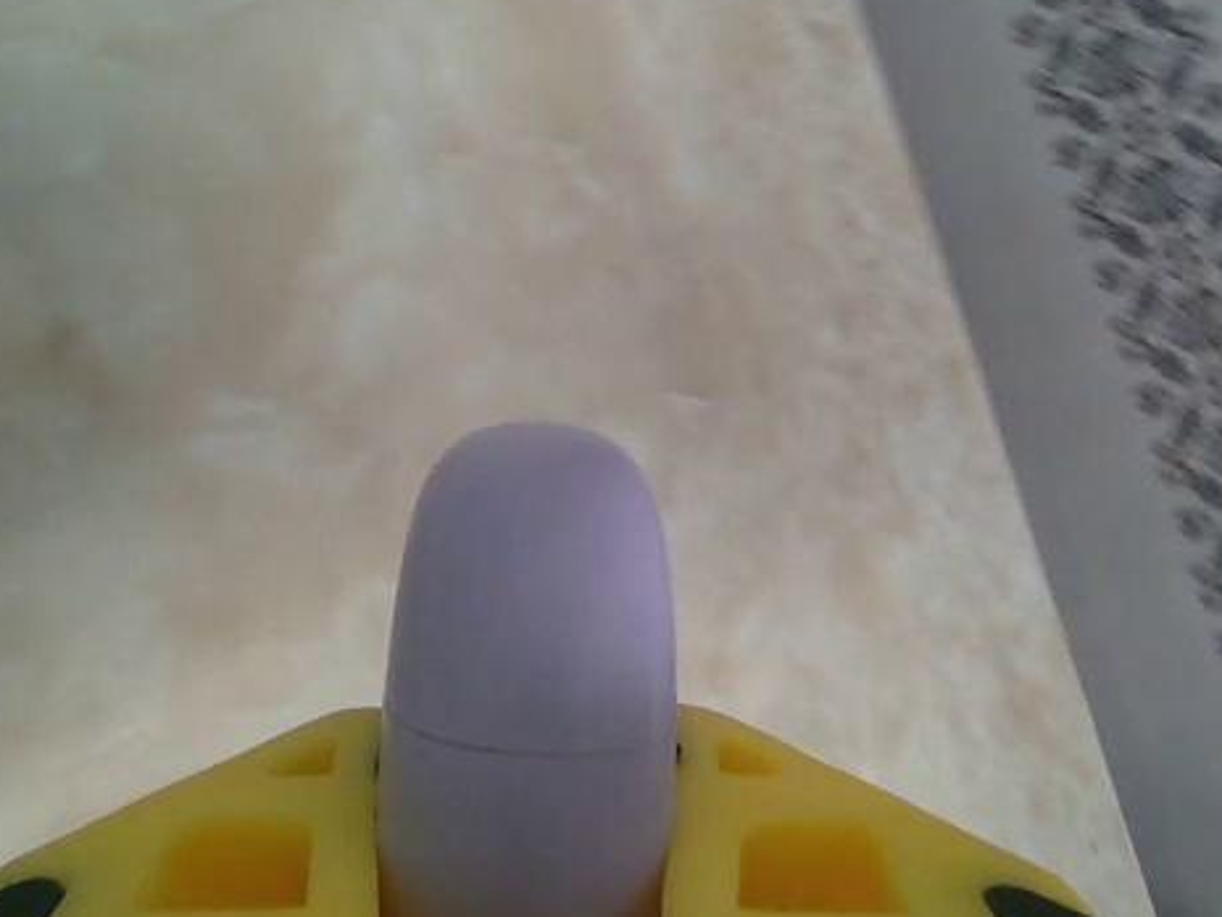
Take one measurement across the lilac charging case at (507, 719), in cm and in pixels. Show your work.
True span ≈ 1.9 cm
Edges: (382, 715), (674, 725)
Apparent span = √((674 - 382)² + (725 - 715)²) = 292 px
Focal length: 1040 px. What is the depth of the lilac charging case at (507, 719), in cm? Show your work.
Distance = focal length × true span / apparent span = 1040 × 1.9 / 292 = 6.8 cm
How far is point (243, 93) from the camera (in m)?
0.186
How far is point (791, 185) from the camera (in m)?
0.345
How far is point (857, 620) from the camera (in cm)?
30.4
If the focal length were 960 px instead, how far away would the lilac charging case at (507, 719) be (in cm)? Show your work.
Distance = focal length × true span / apparent span = 960 × 1.9 / 292 = 6.2 cm
